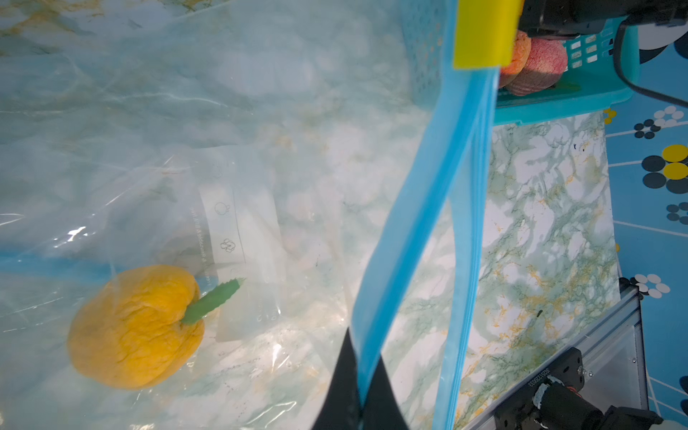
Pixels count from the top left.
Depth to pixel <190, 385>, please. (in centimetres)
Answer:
21.2 centimetres.
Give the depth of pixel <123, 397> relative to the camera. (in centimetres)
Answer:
I'd say 19.5 centimetres.
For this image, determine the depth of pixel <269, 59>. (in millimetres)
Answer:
Close to 227 millimetres.
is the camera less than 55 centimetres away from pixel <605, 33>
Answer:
yes
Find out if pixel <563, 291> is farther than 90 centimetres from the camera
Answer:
no
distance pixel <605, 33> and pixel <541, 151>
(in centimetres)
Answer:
It comes to 14.6 centimetres.
